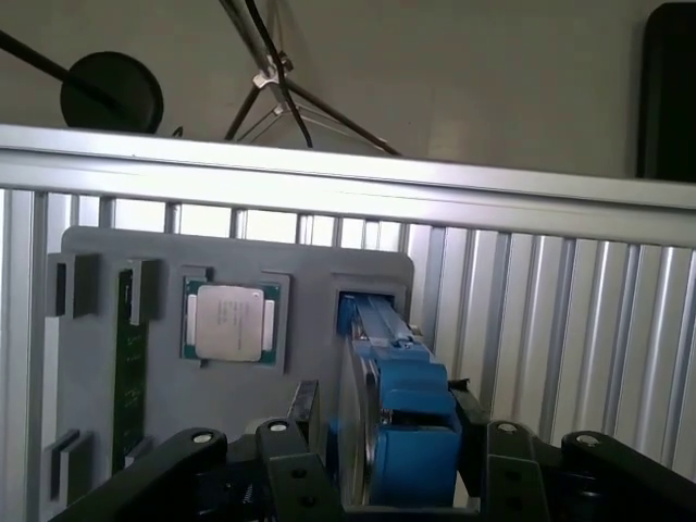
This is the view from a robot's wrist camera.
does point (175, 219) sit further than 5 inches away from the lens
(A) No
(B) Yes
(B)
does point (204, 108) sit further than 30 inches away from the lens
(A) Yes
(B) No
(A)
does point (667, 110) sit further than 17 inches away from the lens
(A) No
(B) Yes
(B)
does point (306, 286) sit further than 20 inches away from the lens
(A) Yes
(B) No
(B)
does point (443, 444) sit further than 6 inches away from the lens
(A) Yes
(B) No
(B)
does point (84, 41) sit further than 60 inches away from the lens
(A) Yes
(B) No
(B)
